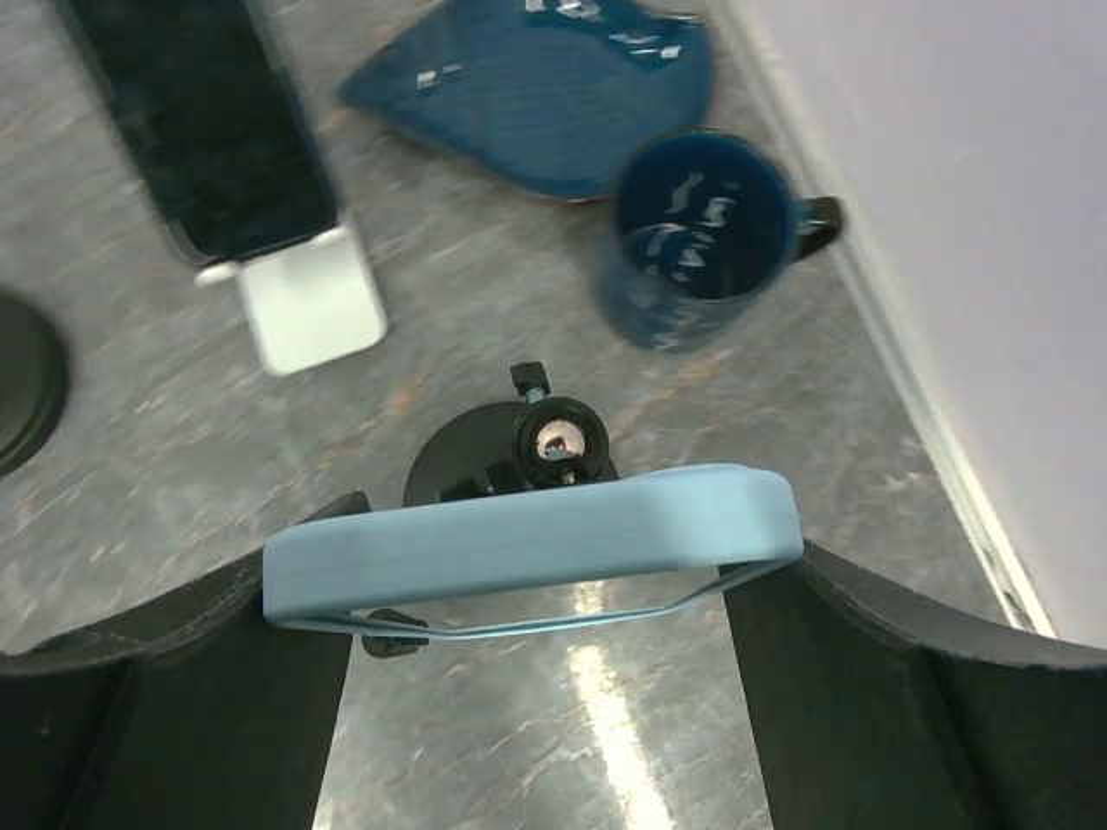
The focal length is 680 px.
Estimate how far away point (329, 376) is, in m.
0.365
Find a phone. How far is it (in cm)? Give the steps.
Location: (191, 76)
Edges: (126, 148), (284, 69)
Span in pixels = √((284 - 126)² + (148 - 69)²) = 177 px
True span ≈ 7.1 cm
Distance from the camera = focal length · true span / span in pixels = 680 · 7.1 / 177 = 27.3 cm
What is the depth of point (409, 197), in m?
0.391
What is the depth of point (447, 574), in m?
0.093
